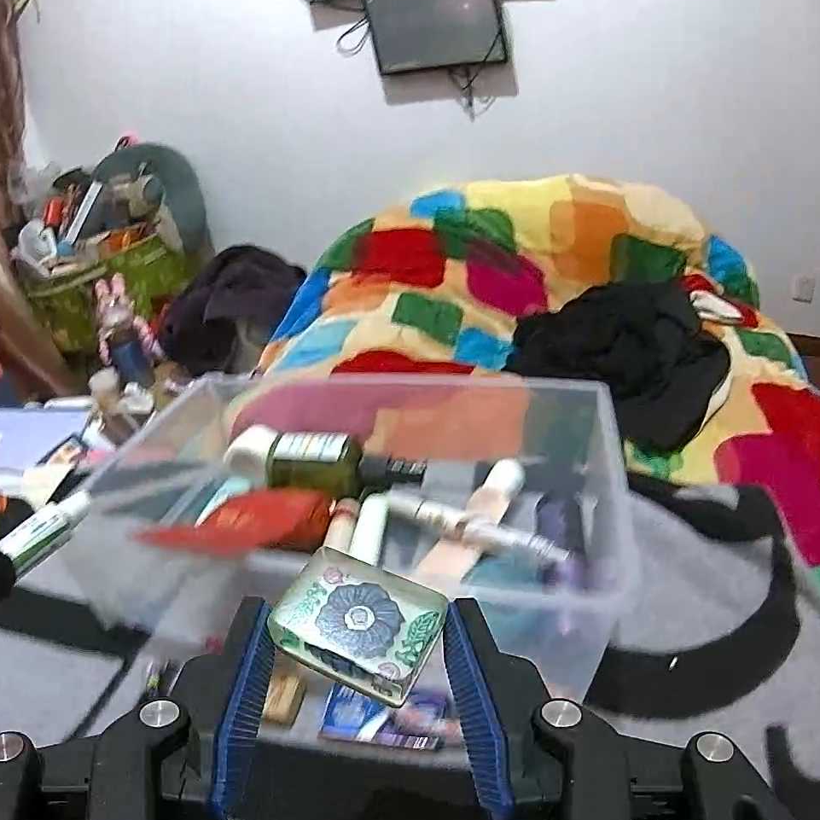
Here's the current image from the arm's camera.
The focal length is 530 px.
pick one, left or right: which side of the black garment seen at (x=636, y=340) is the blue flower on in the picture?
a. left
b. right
a
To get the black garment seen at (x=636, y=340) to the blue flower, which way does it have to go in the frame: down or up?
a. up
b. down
b
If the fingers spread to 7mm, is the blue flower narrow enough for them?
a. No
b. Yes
a
